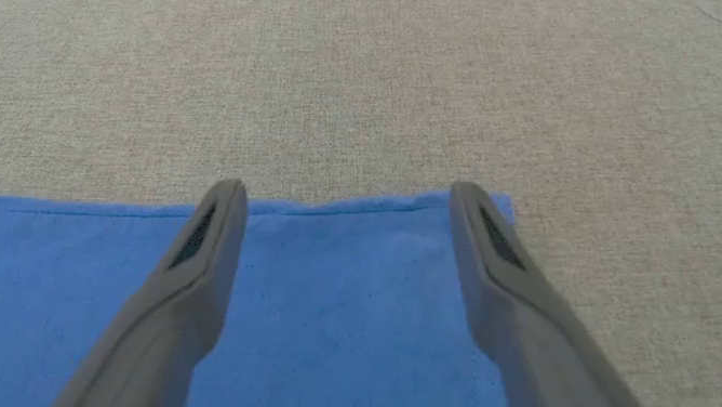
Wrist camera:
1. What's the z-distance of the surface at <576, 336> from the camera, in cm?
I'd estimate 7.4 cm.
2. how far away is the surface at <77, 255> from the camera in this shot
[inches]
Somewhere near 7.4 in.
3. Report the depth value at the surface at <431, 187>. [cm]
It's about 20.8 cm away.
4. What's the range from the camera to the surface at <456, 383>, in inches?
Approximately 6.7 in.
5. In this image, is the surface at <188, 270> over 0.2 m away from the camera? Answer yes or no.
No.
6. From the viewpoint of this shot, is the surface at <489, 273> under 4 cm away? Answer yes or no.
No.
